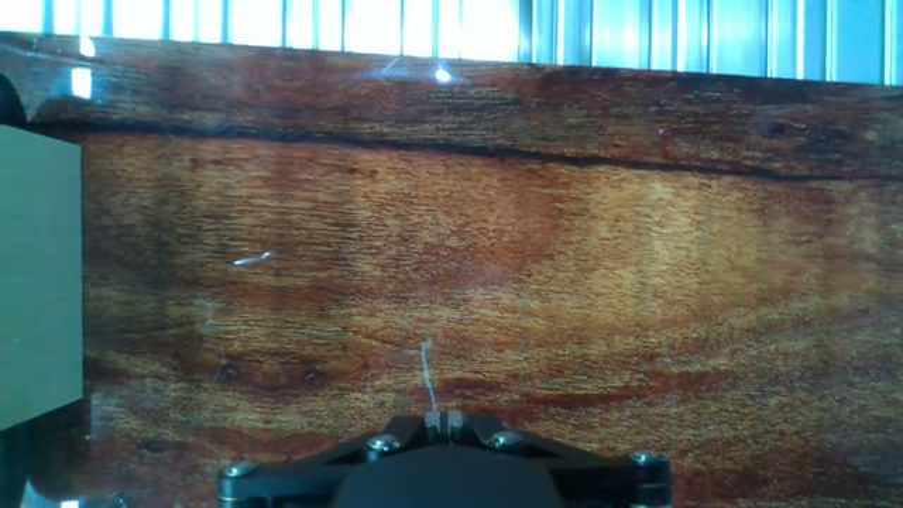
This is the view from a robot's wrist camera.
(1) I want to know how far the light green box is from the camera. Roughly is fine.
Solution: 37cm.
